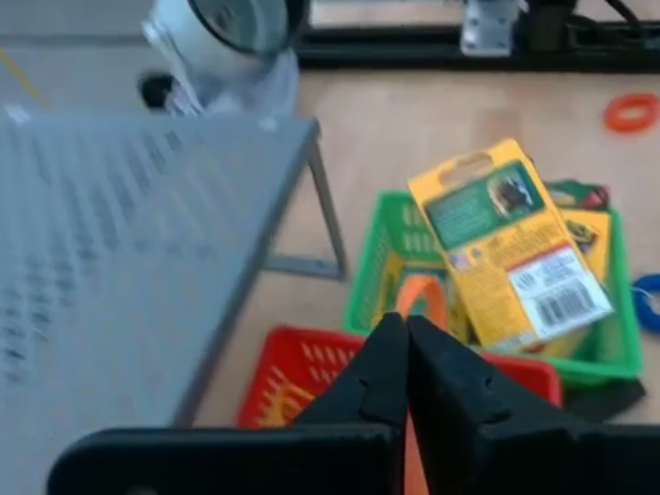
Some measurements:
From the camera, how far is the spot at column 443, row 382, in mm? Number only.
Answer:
71
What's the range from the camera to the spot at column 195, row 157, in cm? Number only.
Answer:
23.2
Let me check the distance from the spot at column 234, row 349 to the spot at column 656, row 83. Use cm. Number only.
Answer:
46.2
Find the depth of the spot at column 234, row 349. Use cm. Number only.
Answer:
31.9
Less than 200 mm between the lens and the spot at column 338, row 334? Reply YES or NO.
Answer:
NO
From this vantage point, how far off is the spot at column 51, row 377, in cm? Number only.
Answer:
16.6
